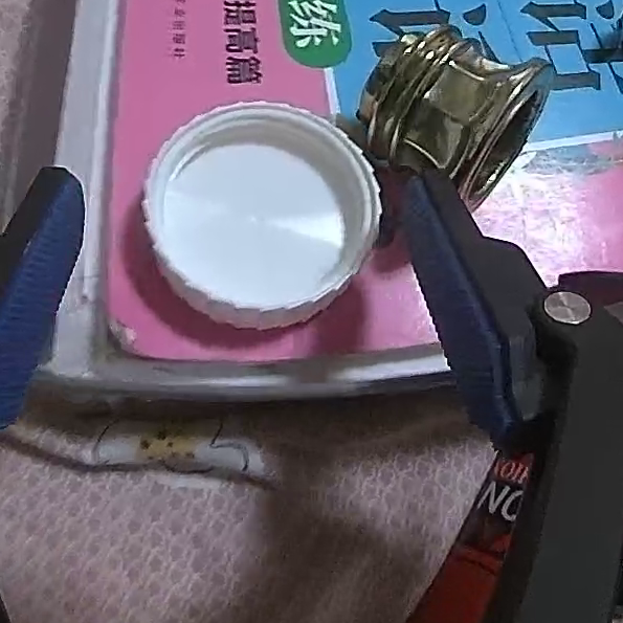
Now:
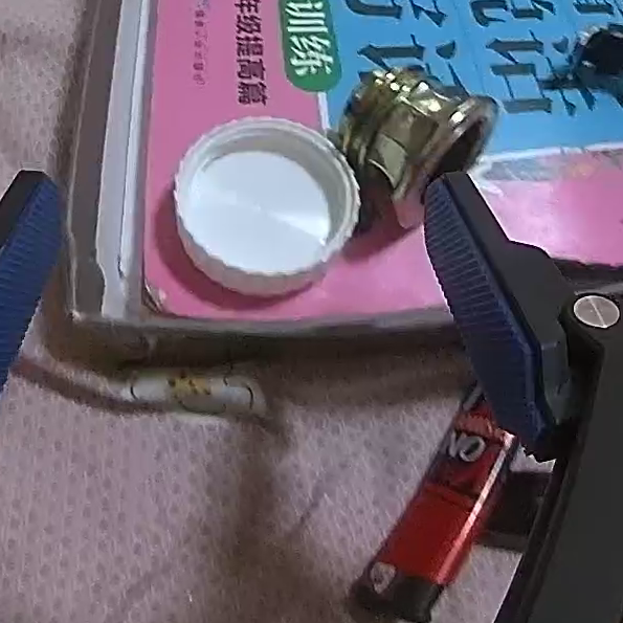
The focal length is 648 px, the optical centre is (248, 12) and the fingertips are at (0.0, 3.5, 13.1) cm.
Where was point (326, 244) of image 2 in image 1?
[339, 260]
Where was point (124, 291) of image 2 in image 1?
[87, 322]
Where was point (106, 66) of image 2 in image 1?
[63, 40]
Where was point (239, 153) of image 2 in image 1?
[227, 147]
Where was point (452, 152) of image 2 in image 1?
[509, 129]
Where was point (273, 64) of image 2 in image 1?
[269, 34]
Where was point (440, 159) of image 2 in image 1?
[498, 136]
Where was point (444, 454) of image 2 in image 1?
[481, 511]
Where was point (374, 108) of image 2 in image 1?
[408, 78]
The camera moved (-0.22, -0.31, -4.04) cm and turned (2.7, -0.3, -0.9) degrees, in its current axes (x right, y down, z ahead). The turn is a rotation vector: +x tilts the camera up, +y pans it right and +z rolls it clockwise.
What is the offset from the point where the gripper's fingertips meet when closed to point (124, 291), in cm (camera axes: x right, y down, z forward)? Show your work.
In image 1: (87, 322)
Lens distortion: too large to triangulate
Estimated depth ≈ 16.2 cm
Right of the camera ≈ -3.4 cm
Down from the camera ≈ 7.6 cm
From the fingertips = (right, down, depth) - fingertips = (-3.4, 7.6, 16.2) - (0.0, 3.5, 13.1) = (-3.4, 4.1, 3.1) cm
Between the fingers? no
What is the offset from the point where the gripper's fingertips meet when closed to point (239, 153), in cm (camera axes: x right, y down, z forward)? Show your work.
In image 1: (227, 147)
Lens distortion: small
Corrected for the turn = (227, 147) rotated by (-2.7, 0.3, 0.9) degrees = (228, 179)
Disparity in y = 179 - 153 = 26 px
Pixels from centre = 179 - 12 = 167 px
Depth = (focal length * move down - pixels from centre * move ahead) / disparity = (648 * (-0.31) - 167 * (-4.04)) / 26 = (-200.88 - (-674.68)) / 26 = 473.8 / 26 = 18.2 cm
Right of the camera = (x - centre x) * depth / focal length = (239 - 248) * 18.2 / 648 = -0.3 cm
Down from the camera = (y - centre y) * depth / focal length = (153 - 12) * 18.2 / 648 = 4.0 cm
From the fingertips = (right, down, depth) - fingertips = (-0.3, 4.0, 18.2) - (0.0, 3.5, 13.1) = (-0.3, 0.5, 5.1) cm
Between the fingers? no
